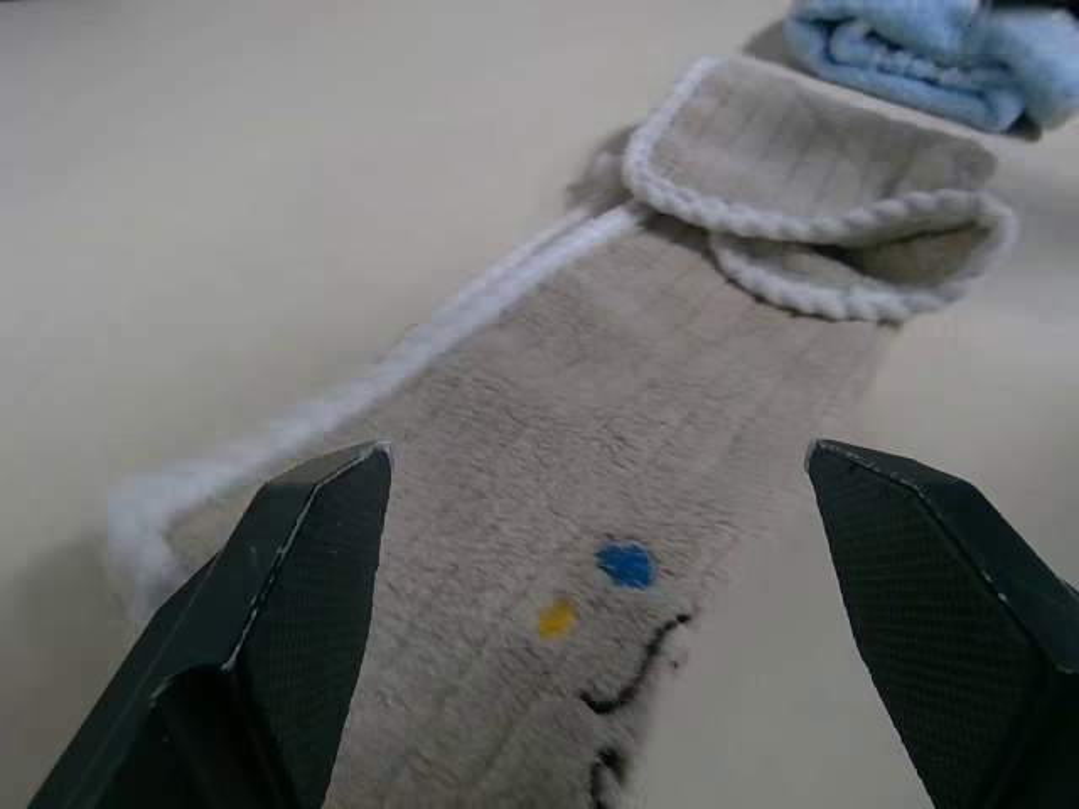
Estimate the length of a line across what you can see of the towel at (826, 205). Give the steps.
Real size ~ 12.4 cm
Edge pixels: (633, 138), (992, 264)
Apparent size = sqrt((992 - 633)**2 + (264 - 138)**2) = 380 px
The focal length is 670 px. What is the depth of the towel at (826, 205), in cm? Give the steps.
Distance from the camera = focal length * real size / apparent size = 670 * 12.4 / 380 = 21.9 cm
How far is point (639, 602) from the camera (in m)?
0.129
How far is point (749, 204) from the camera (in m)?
0.223
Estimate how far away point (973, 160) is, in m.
0.215
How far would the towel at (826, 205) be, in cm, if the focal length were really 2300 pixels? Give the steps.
Distance from the camera = focal length * real size / apparent size = 2300 * 12.4 / 380 = 75.1 cm
